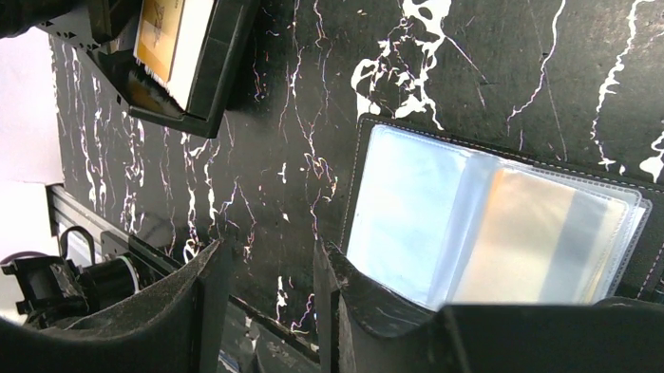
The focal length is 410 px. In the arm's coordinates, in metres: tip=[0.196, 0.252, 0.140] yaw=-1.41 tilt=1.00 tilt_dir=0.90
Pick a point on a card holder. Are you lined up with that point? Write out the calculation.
Card holder: at (585, 221)
Where the gripper would land if it went straight down: (425, 201)
Error right in the image ≈ 0.074 m
Error up in the image ≈ 0.002 m
Image right, in the arm's axes = (cos(yaw), sin(yaw)) = (cos(-1.41), sin(-1.41)) = (0.160, -0.987)
Image up, in the arm's axes = (-sin(yaw), cos(yaw)) = (0.987, 0.160)
Move = error right × image right + error up × image up = 0.074 × (0.160, -0.987) + 0.002 × (0.987, 0.160) = (0.014, -0.073) m
Goal = tip + move = (0.196, 0.252) + (0.014, -0.073) = (0.210, 0.179) m
Distance to move = √(0.014² + (-0.073)²) = 0.074 m
Lined up (within 0.02 m)? 0.074 ≥ 0.02, so no
